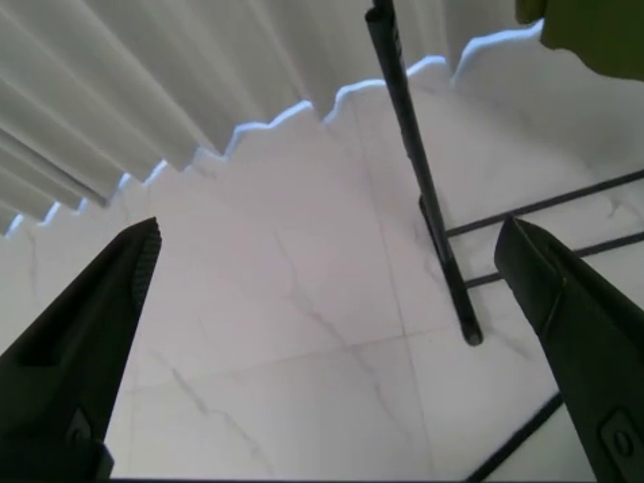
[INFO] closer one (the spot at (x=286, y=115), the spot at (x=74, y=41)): The spot at (x=74, y=41).
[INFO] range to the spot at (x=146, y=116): 135 cm.
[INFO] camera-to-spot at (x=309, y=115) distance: 148 cm.
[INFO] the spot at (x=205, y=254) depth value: 137 cm.
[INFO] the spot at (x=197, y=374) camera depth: 119 cm.
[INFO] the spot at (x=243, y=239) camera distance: 135 cm.
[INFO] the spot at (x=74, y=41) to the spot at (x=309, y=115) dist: 72 cm.
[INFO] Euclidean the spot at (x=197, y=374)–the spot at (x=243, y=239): 42 cm.
